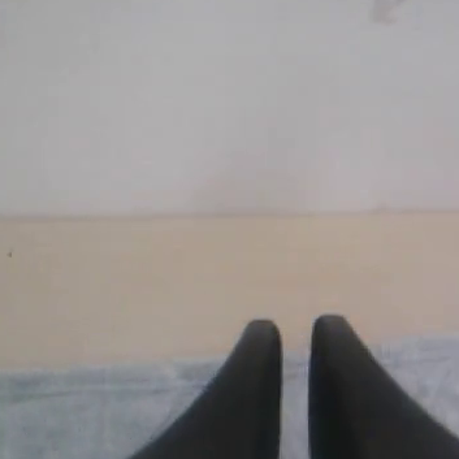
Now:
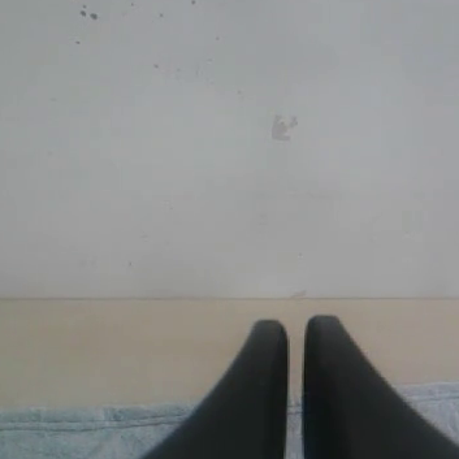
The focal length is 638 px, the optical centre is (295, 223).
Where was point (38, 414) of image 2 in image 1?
[98, 372]
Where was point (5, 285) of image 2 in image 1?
[45, 208]
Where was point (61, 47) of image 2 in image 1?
out of view
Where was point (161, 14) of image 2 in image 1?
out of view
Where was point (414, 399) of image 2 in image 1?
out of view
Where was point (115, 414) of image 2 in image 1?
[186, 371]
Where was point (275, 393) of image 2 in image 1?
on the gripper
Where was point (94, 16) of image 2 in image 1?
out of view
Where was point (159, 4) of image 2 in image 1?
out of view
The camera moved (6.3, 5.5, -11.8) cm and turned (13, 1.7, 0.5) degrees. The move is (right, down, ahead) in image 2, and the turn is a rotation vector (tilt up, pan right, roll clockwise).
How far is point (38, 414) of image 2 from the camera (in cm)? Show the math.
In image 1: (98, 372)
Lens distortion: small
Without the rotation = (98, 372) rotated by (-13, -1.7, -0.5) degrees = (61, 541)
Shift in y = 541 - 414 = 127 px
Pixels from centre = 541 - 223 = 318 px
Depth = (focal length * move down - pixels from centre * move ahead) / shift = (638 * 5.5 - 318 * (-11.8)) / 127 = (3509 - (-3752.4)) / 127 = 7261.4 / 127 = 57.2 cm
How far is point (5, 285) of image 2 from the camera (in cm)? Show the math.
In image 1: (45, 208)
Lens distortion: small
Without the rotation = (45, 208) rotated by (-13, -1.7, -0.5) degrees = (18, 358)
Shift in y = 358 - 285 = 73 px
Pixels from centre = 358 - 223 = 135 px
Depth = (focal length * move down - pixels from centre * move ahead) / shift = (638 * 5.5 - 135 * (-11.8)) / 73 = (3509 - (-1593)) / 73 = 5102 / 73 = 69.9 cm
